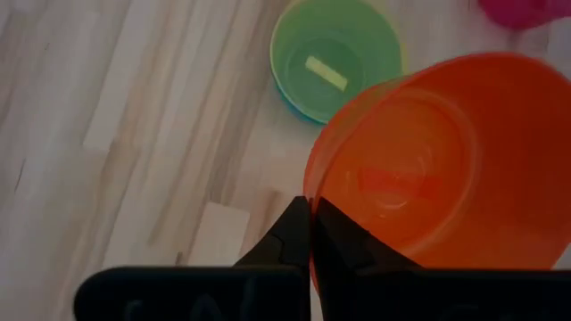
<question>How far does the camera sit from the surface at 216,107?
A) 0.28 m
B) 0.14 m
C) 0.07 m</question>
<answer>A</answer>
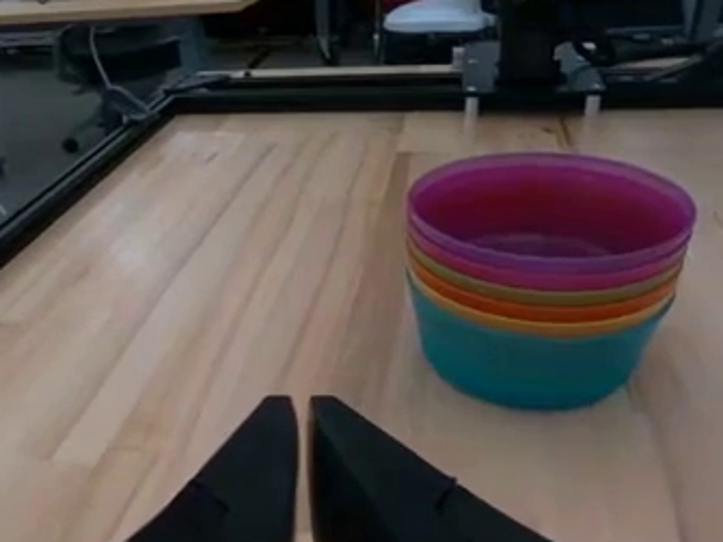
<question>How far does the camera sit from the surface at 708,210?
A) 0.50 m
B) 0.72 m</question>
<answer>A</answer>
